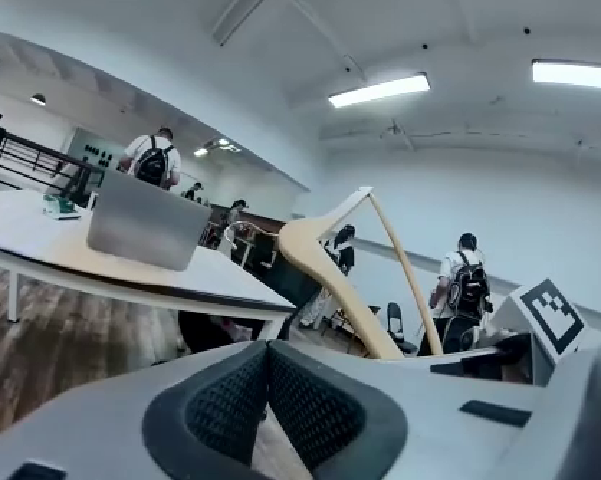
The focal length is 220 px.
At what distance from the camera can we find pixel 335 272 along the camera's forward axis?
24.3 cm

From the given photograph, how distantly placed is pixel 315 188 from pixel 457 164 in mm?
2816

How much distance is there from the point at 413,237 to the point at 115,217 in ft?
12.245

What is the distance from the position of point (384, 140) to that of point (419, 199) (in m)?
1.293

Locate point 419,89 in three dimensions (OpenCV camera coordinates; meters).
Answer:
(1.348, -1.615, 2.019)

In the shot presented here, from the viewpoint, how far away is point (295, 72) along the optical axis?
3.216 m

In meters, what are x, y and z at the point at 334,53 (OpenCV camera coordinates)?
(0.584, -2.689, 2.625)

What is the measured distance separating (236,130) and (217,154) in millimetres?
3282

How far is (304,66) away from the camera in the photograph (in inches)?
119.60

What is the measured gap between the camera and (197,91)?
9.146 feet

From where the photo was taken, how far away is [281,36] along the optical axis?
8.211 feet

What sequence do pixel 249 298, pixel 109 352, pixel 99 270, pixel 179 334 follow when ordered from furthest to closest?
pixel 179 334 → pixel 109 352 → pixel 249 298 → pixel 99 270

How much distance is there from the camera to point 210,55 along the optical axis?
8.873 feet

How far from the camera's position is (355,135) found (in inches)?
158.75

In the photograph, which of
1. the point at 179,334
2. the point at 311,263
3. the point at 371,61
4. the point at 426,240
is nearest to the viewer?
the point at 311,263

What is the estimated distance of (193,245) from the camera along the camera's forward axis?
2.388ft

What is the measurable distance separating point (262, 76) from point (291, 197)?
2746mm

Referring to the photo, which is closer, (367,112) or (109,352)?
(109,352)

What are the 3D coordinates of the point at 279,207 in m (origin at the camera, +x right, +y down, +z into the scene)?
(-0.515, -0.818, 5.433)

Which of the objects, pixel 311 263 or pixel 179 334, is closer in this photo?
pixel 311 263

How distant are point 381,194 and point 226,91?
10.681ft

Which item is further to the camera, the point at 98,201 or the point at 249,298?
the point at 249,298

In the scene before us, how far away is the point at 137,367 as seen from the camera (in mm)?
1013
